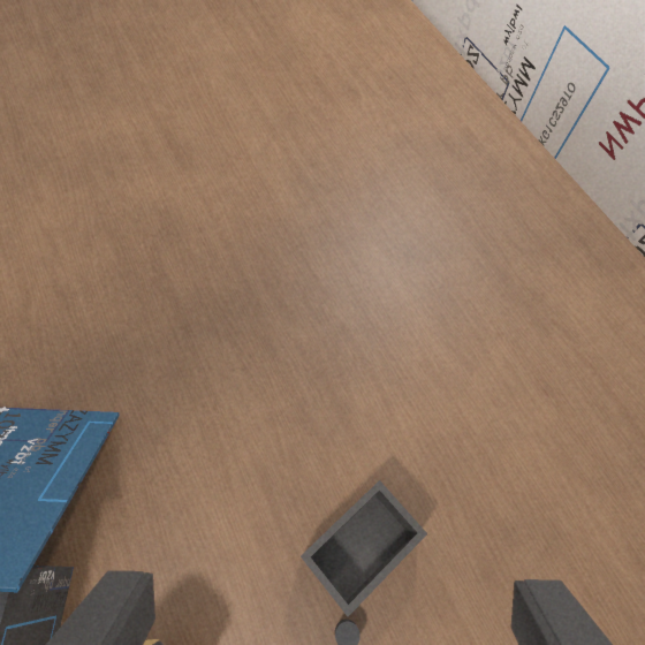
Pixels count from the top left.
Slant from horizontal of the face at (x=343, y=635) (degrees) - 0 degrees
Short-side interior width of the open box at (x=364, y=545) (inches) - 1.4 inches
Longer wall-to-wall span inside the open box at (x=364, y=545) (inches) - 2.4 inches
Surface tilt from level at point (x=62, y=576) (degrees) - 90 degrees
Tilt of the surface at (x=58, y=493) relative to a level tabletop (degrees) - 35 degrees
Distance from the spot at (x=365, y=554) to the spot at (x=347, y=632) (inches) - 1.9 inches
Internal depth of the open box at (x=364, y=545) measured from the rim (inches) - 1.2 inches
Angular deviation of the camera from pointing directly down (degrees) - 25 degrees
